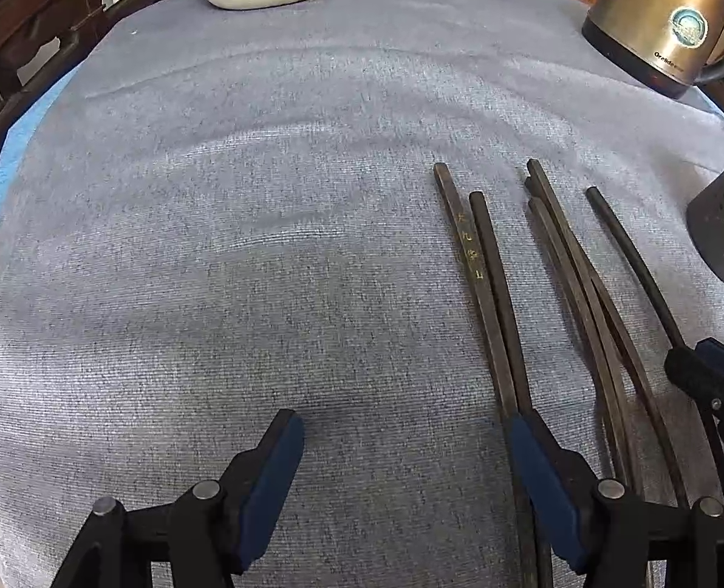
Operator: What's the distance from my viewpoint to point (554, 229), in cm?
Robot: About 16.1 centimeters.
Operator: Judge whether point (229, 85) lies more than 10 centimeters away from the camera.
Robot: Yes
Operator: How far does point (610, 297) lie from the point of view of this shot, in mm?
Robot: I'd say 148 millimeters.
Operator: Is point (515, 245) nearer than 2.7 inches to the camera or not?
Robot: No
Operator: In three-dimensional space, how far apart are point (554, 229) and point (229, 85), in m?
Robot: Roughly 0.214 meters in a straight line.
